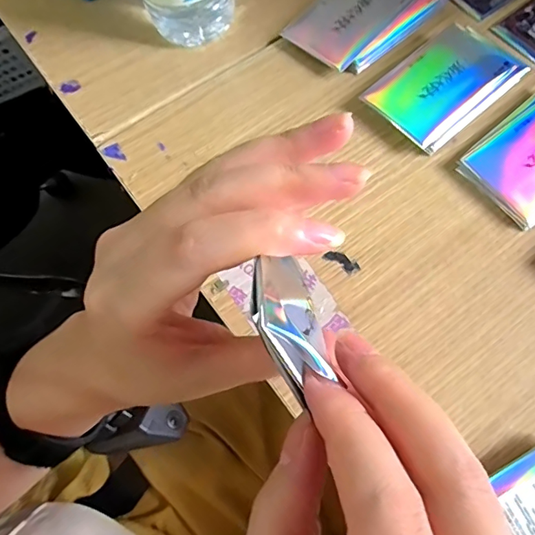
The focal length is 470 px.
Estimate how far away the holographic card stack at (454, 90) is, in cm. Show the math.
Edges: (394, 127), (493, 43)
Physical size ≈ 8.9 cm
Size in the image = √((493 - 394)² + (127 - 43)²) = 130 px
Depth = focal length · physical size / size in the image = 470 · 8.9 / 130 = 32.2 cm
